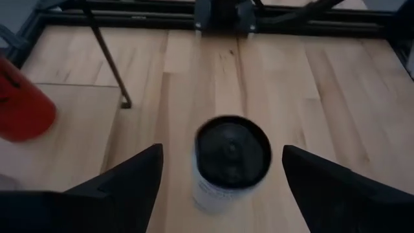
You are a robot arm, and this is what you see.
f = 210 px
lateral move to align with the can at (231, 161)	0.5 centimetres right.
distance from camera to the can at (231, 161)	14.1 centimetres.
